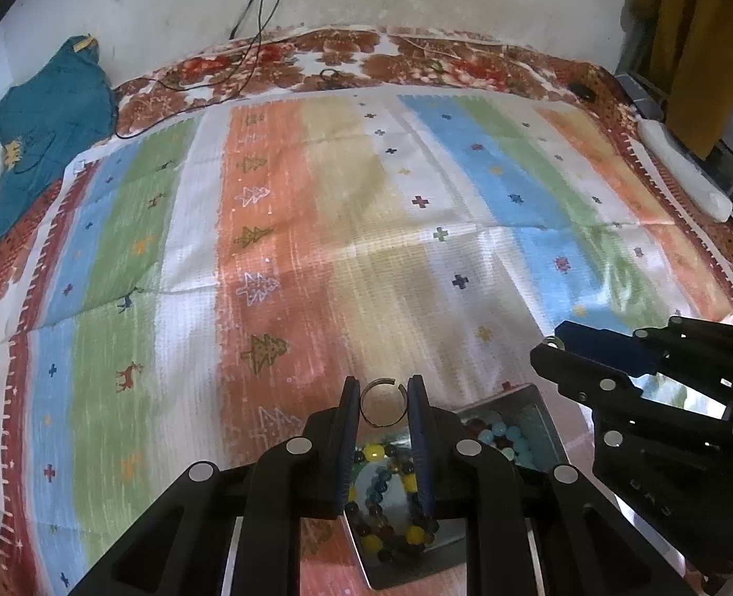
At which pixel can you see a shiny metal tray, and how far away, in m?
[533,409], 0.182 m

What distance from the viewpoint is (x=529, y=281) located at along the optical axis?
0.984 ft

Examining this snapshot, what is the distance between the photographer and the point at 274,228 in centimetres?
32.5

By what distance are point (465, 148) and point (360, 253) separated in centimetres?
26.6

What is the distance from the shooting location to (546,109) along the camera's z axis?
23.21 inches

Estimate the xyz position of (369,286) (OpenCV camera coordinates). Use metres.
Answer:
(0.003, -0.011, 0.292)

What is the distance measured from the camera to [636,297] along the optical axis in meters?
0.304

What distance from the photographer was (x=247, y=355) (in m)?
0.250

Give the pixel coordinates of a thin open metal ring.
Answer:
[384,381]

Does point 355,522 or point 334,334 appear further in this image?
point 334,334

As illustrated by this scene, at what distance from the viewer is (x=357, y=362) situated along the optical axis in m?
0.255

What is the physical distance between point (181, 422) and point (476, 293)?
0.285 m

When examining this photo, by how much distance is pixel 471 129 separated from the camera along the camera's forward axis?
0.476 metres

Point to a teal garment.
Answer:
(44, 126)

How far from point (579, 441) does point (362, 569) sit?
0.648ft

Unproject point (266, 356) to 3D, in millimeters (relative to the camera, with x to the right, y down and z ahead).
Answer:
(-83, 47, 252)

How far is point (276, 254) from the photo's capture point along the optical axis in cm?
30.7

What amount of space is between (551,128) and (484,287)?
20.38 inches

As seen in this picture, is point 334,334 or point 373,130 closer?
point 334,334

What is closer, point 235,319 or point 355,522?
point 355,522
